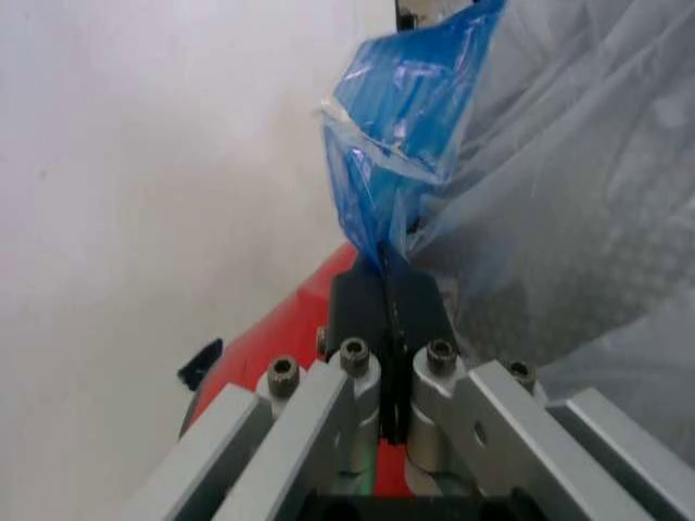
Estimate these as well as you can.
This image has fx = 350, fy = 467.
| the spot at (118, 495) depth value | 17.0 inches |
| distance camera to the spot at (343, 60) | 22.0 inches |
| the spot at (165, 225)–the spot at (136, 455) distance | 8.9 inches |
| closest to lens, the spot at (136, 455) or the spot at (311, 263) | The spot at (136, 455) |
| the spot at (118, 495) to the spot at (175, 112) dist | 14.1 inches |
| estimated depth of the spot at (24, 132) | 11.5 inches |
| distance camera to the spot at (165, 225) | 15.9 inches |
